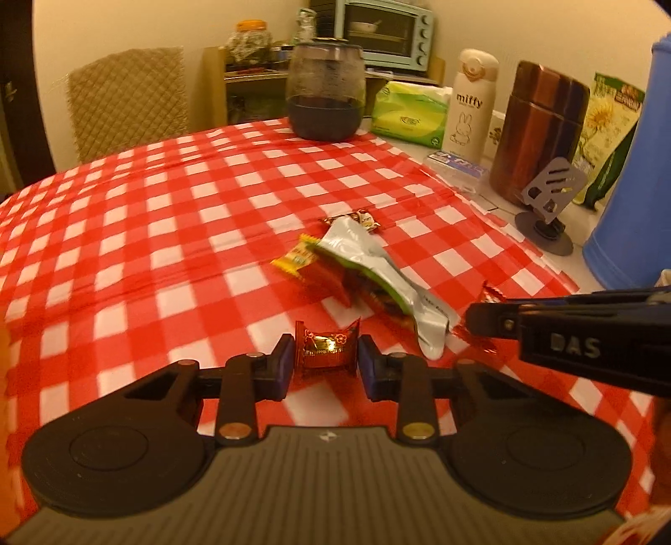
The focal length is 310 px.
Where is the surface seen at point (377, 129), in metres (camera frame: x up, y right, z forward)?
(0.242, 0.090, 0.519)

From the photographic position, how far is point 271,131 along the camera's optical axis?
1.635 ft

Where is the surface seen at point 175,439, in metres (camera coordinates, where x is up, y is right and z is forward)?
(-0.037, -0.032, 0.053)

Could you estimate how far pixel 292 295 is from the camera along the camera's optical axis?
0.223 m

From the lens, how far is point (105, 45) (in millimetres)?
744

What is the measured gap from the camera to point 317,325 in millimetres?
204

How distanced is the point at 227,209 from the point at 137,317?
0.492 feet

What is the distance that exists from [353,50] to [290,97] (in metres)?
0.125

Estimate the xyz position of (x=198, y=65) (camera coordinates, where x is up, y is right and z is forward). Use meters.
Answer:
(0.799, -0.517, 0.993)

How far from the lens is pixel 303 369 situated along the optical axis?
0.468 ft

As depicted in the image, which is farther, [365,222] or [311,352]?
[365,222]

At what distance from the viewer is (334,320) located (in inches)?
8.20

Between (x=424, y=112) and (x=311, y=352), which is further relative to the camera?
(x=424, y=112)

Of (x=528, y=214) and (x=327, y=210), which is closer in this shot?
(x=327, y=210)

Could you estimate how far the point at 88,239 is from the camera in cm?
25.7

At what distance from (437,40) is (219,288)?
138.2 cm

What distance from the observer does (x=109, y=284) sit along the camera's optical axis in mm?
214

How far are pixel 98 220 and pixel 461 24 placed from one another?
1.334 metres

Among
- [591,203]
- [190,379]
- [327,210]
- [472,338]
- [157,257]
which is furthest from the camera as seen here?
[591,203]

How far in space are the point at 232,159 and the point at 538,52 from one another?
1.013m

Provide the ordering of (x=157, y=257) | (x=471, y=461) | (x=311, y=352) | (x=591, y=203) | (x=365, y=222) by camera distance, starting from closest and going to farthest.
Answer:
(x=471, y=461) < (x=311, y=352) < (x=157, y=257) < (x=365, y=222) < (x=591, y=203)

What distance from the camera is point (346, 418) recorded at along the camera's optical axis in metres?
0.157

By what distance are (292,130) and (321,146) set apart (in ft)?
0.255
